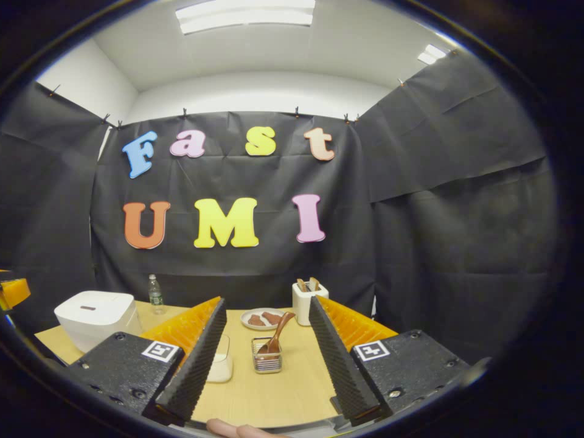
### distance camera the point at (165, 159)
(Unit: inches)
37.3 inches

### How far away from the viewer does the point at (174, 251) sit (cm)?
92.5 centimetres

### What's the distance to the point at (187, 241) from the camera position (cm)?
96.2 centimetres

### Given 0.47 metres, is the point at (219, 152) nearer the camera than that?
no

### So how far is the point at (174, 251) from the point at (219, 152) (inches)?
28.9 inches

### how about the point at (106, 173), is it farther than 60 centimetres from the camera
yes

